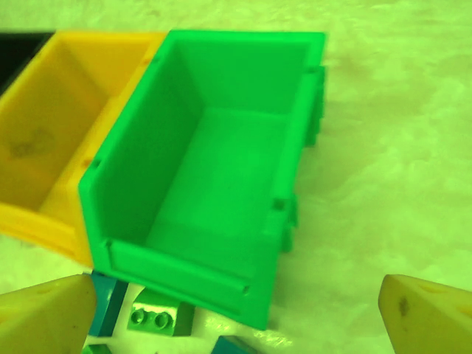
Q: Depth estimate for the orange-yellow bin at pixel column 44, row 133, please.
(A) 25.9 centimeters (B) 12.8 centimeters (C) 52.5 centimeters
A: (A) 25.9 centimeters
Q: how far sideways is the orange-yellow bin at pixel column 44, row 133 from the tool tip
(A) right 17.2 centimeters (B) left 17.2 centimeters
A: (B) left 17.2 centimeters
